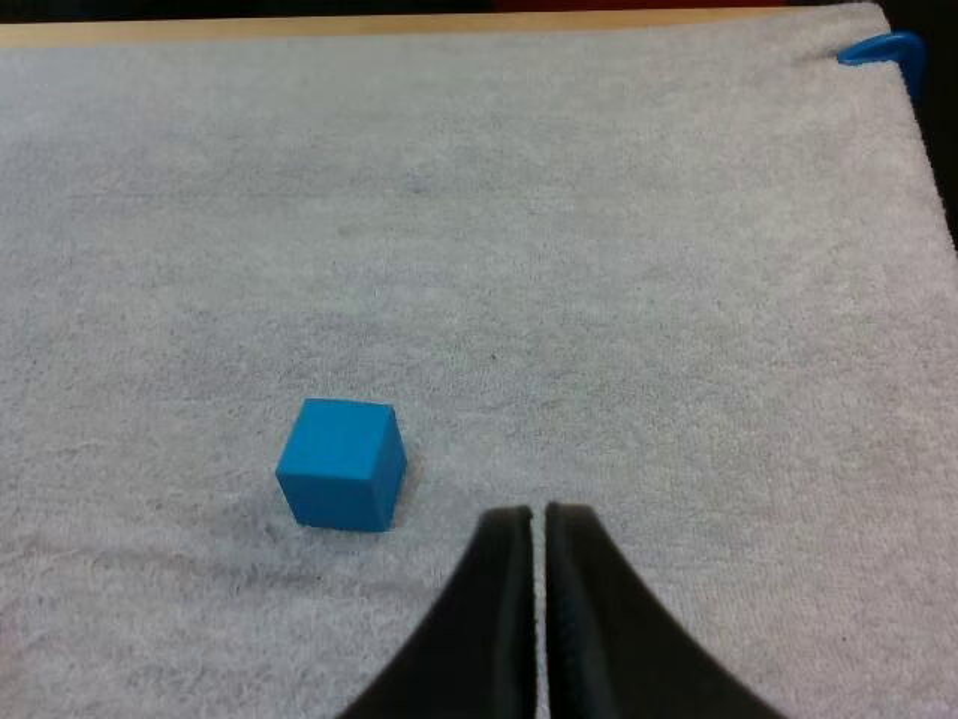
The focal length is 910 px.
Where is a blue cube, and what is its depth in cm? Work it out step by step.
Location: (342, 463)
Edges: (335, 529), (347, 400)
Apparent size = sqrt((347 - 335)^2 + (529 - 400)^2) = 130 px
True size: about 5.4 cm
Distance = focal length * true size / apparent size = 910 * 5.4 / 130 = 37.8 cm
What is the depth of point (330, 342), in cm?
45.6
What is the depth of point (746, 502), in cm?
36.9
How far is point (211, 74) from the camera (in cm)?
65.4
